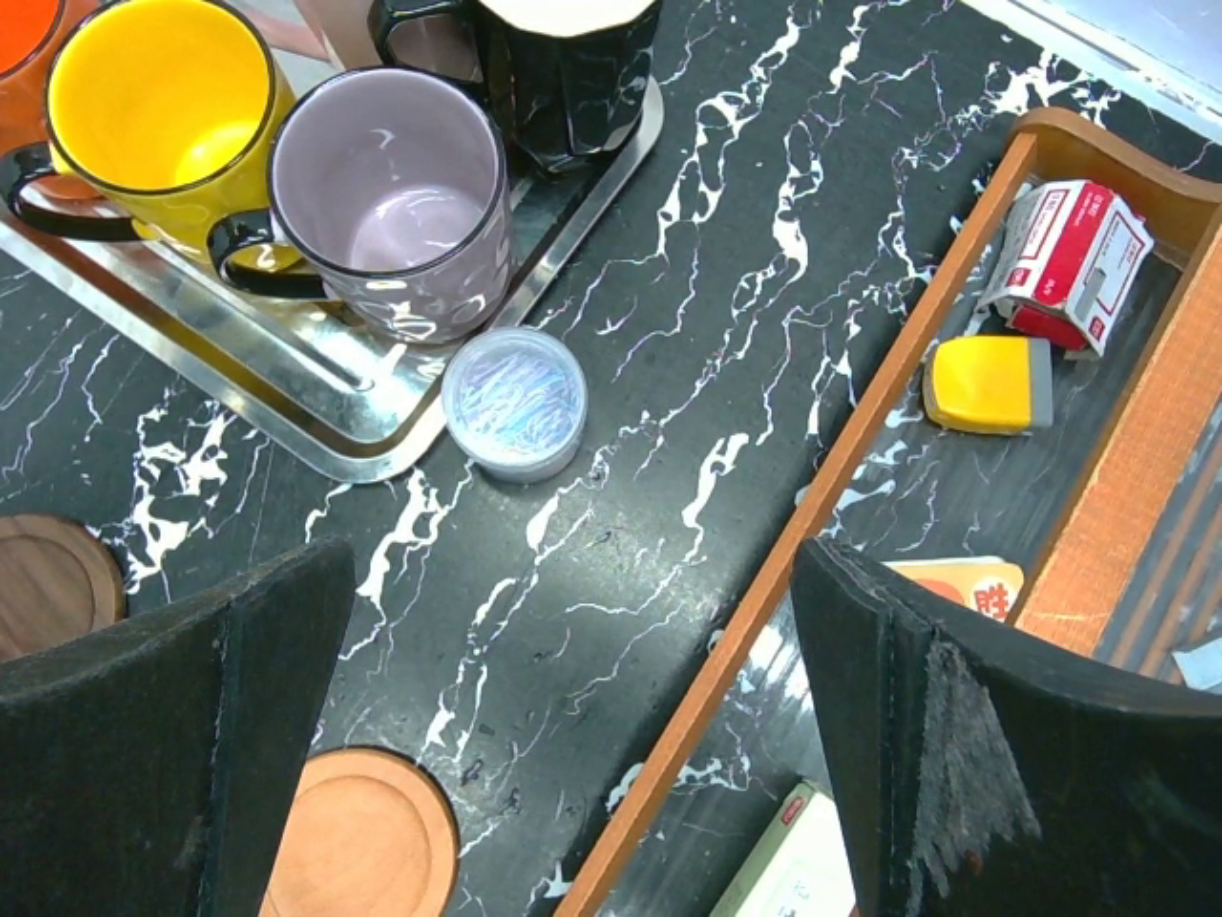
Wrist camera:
**Question:** To centre the purple-grey mug in the frame, would a right or left pan of the camera help?
**Answer:** left

**Question:** If the cream-yellow cup at (167, 90) and the black cup at (562, 94) were both pushed rightward across the camera's view, which of the black cup at (562, 94) or the cream-yellow cup at (167, 90) would be in the lead?
**Answer:** the black cup

**Question:** With the origin at the purple-grey mug and x increasing to the right in the image, is the cream-yellow cup at (167, 90)'s x coordinate positive or negative?
**Answer:** negative

**Question:** Starting at the middle of the photo, does the path to the red-and-white box at (1075, 249) head towards or away from the left border?
**Answer:** away from

